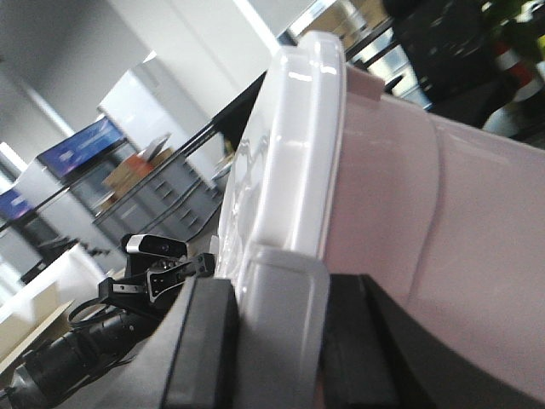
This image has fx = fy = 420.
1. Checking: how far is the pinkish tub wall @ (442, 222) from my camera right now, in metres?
0.146 m
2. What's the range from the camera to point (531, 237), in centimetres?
15.5 cm
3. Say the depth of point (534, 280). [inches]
5.9 in
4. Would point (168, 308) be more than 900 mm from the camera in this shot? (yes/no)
no
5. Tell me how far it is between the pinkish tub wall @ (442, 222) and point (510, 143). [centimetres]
5.7 cm
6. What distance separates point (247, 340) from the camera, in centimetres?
9.0 cm
